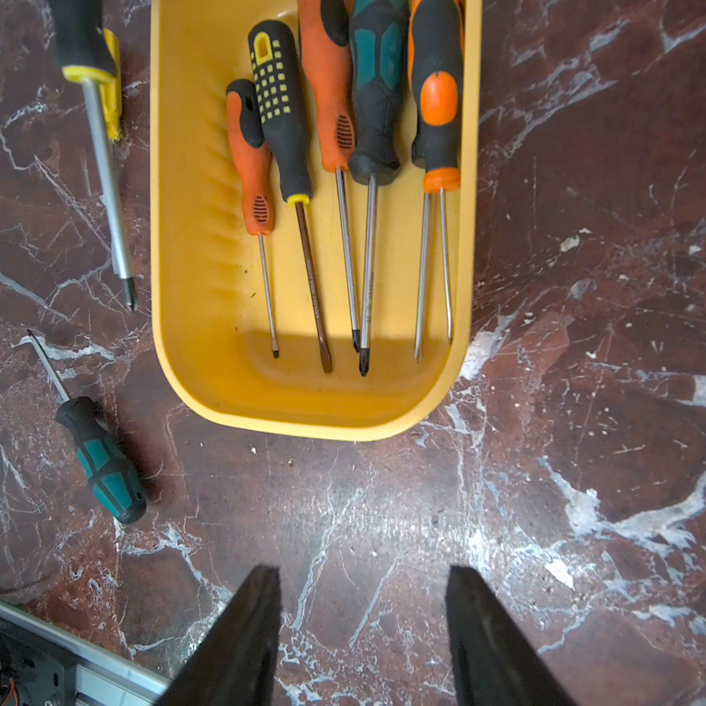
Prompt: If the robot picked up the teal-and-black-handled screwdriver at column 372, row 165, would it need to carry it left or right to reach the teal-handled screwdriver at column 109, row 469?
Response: Left

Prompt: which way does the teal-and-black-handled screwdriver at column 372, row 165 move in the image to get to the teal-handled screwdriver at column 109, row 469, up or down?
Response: Down

